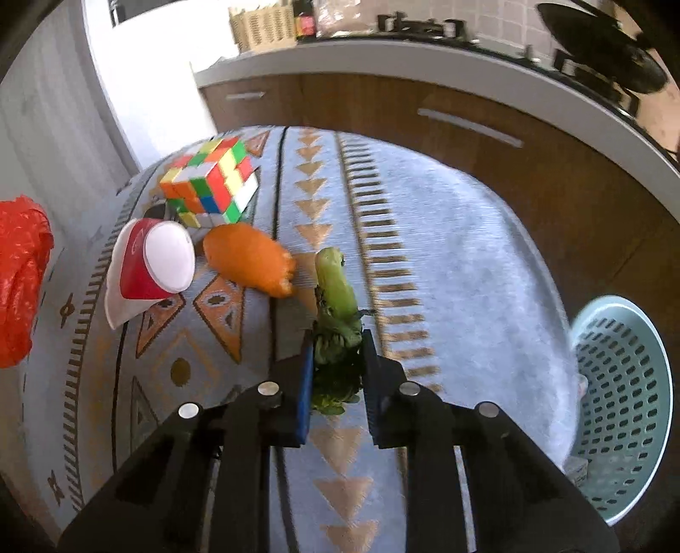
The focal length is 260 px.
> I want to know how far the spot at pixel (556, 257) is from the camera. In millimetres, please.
299 mm
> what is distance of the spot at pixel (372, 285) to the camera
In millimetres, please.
158 mm
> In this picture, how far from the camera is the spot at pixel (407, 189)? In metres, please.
0.199 m
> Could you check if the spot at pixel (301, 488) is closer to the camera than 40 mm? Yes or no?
No
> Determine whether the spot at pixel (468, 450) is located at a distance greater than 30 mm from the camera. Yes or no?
Yes
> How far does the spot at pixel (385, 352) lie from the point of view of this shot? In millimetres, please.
135 mm
